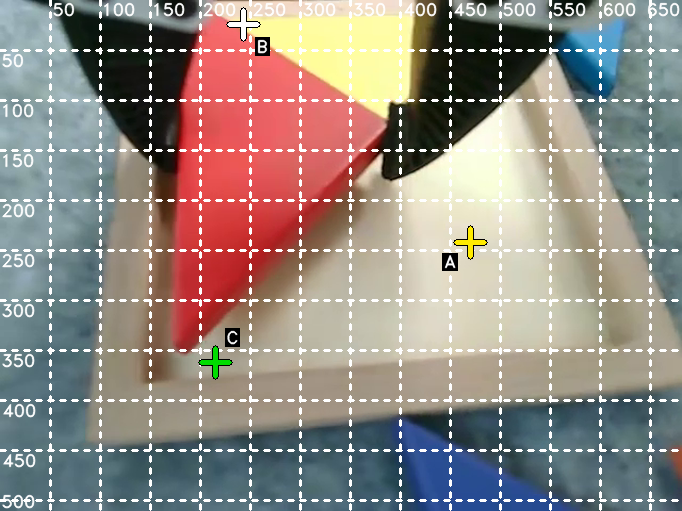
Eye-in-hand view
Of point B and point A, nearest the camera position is point A.
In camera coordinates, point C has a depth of 10.3 centimetres.
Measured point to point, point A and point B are 9.0 centimetres apart.
